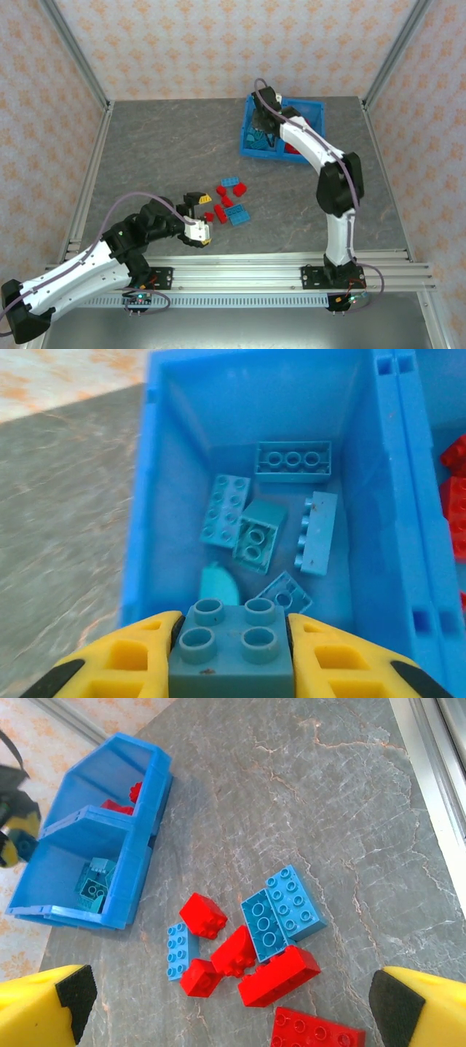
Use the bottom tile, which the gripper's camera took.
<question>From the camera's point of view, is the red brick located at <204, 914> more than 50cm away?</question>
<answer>No.</answer>
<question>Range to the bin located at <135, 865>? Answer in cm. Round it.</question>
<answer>43cm.</answer>
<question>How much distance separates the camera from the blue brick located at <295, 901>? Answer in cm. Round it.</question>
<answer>25cm.</answer>
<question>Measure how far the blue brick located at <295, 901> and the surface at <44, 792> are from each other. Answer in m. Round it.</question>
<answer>0.71m.</answer>
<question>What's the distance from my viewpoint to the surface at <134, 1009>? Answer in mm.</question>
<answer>363mm.</answer>
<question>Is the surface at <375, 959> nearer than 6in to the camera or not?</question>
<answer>No.</answer>
